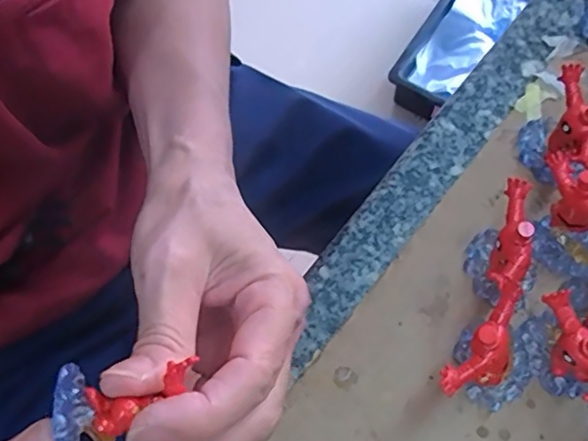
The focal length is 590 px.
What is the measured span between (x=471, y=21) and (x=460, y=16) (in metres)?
0.023

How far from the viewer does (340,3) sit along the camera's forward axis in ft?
4.569

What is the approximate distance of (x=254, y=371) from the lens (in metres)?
0.181

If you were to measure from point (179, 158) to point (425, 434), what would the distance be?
158mm

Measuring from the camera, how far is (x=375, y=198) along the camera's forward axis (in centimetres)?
30.3

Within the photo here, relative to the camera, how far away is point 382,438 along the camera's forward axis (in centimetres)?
25.2

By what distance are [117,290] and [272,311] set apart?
237mm

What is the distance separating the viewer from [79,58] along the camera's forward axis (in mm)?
265

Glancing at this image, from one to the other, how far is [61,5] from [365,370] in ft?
0.655

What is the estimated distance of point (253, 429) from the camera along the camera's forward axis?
0.638 ft

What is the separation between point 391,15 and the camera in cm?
132.8

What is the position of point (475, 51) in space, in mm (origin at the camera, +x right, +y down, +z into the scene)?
(351, -327, 1141)

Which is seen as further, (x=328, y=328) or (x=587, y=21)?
(x=587, y=21)

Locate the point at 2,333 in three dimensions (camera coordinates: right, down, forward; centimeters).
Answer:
(-17.7, 6.8, 35.7)

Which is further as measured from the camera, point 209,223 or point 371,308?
point 371,308

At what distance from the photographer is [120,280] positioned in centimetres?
40.4

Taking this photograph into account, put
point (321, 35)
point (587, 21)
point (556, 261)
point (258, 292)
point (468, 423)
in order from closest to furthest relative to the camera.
point (258, 292), point (468, 423), point (556, 261), point (587, 21), point (321, 35)

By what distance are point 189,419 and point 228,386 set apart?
0.014 metres

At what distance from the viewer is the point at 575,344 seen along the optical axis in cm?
23.0

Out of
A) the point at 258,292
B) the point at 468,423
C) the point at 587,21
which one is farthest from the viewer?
the point at 587,21

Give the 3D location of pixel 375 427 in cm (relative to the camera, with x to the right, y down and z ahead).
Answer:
(3.5, 8.9, 25.4)

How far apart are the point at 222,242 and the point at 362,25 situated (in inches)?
49.30
